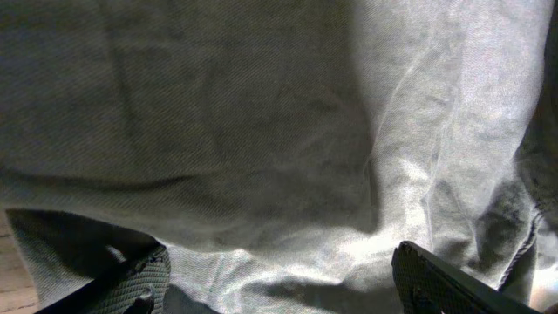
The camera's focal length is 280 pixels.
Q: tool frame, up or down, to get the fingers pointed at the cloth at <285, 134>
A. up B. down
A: A
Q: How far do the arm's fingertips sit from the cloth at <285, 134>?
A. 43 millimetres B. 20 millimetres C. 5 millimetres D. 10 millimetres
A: A
